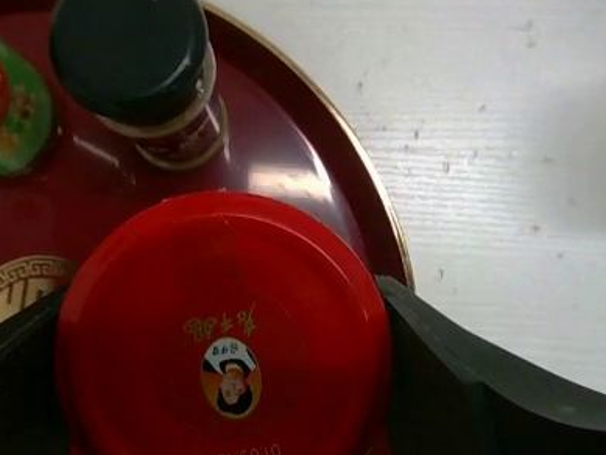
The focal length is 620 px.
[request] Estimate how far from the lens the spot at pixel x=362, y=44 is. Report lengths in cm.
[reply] About 26.5 cm.
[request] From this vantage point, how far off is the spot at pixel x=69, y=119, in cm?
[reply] About 25.1 cm.
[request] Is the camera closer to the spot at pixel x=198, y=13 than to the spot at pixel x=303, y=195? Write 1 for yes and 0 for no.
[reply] 1
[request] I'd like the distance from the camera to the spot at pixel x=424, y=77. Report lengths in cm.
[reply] About 26.6 cm.
